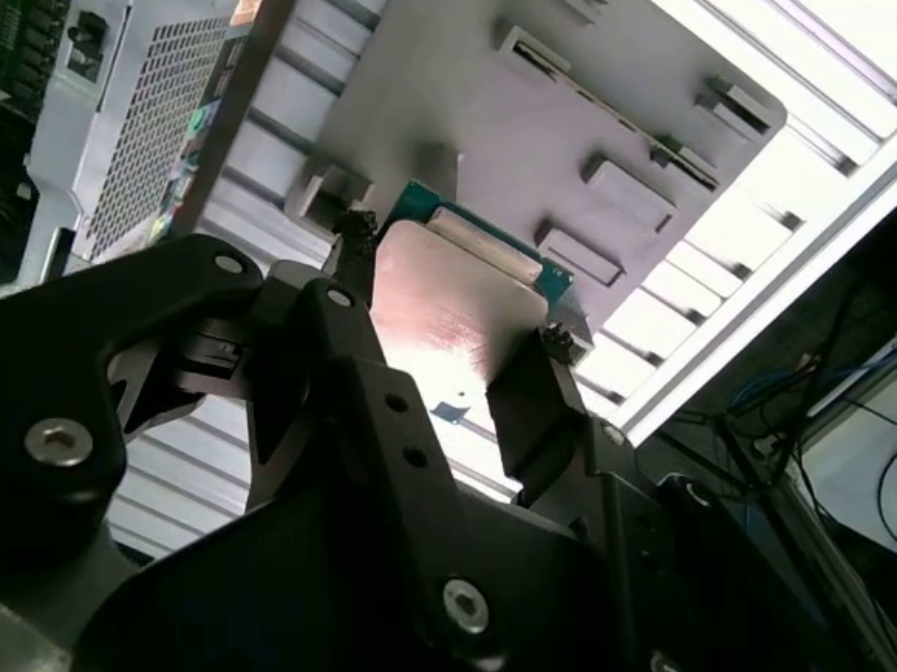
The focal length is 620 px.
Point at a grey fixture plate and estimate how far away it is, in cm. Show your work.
Location: (430, 84)
Endpoints: (375, 31), (706, 207)
Size in pixels = sqrt((706 - 375)^2 + (207 - 31)^2) = 375 px
Actual size ≈ 21.6 cm
Distance = focal length * actual size / size in pixels = 620 * 21.6 / 375 = 35.7 cm
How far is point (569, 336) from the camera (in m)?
0.15
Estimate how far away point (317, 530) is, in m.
0.07
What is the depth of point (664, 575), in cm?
8.2
